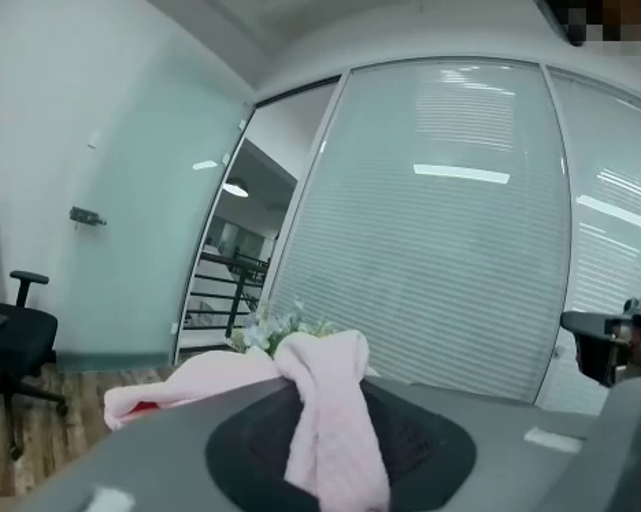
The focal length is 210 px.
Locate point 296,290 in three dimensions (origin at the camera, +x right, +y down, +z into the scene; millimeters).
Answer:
(-110, 158, 926)

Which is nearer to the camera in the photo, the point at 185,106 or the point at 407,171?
the point at 407,171

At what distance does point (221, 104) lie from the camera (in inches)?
58.56

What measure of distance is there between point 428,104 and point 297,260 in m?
0.99

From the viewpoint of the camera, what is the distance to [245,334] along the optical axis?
0.36 meters

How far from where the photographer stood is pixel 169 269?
145.0 cm

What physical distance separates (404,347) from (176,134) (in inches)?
77.28

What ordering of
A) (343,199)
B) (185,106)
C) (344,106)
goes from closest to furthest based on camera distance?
(343,199)
(344,106)
(185,106)

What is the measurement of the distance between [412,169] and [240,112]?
1698mm

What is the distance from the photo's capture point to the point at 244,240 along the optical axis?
2694mm

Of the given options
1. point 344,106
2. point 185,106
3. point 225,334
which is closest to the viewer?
point 344,106

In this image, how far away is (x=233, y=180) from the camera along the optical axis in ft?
7.96

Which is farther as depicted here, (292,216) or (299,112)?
(299,112)

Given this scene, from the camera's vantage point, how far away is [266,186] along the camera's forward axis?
2615 mm

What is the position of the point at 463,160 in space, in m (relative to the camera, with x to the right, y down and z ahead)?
(0.558, -0.390, 0.678)

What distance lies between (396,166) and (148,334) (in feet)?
6.77

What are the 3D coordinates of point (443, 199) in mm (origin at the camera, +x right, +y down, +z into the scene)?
(457, -222, 693)

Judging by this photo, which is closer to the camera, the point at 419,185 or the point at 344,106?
the point at 419,185

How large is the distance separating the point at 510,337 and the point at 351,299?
0.58 metres

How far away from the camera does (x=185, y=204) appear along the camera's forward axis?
4.841 feet

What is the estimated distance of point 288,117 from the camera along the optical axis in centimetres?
200.6

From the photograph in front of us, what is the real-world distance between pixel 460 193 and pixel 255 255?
102.59 inches

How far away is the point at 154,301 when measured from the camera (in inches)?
54.08
